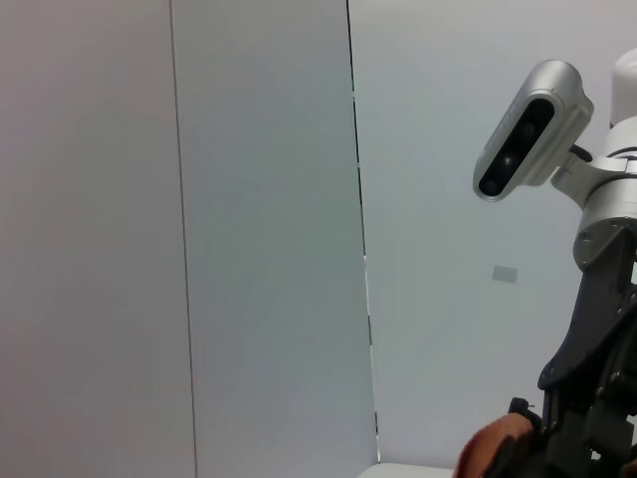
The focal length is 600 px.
- In this photo, does the point at 92,380 lie less than 20 centimeters from the point the shot was taken from?
- no
- whether the point at 497,406 is farther from the viewer than the point at 111,254
- yes
- Roughly how far is the point at 92,380 from the point at 190,218 in the actual scene?
- about 17.3 centimeters
- Guess how far the point at 310,273 is from the lens.
- about 75.6 centimeters
- How far from the camera would you say the point at 190,218 is?
- about 56.1 centimeters
- How far off is the point at 378,223 from whoever took this picture?
- about 90.9 centimeters
- I'm wondering how far the point at 497,406 is from the point at 378,223.
- about 30.4 centimeters
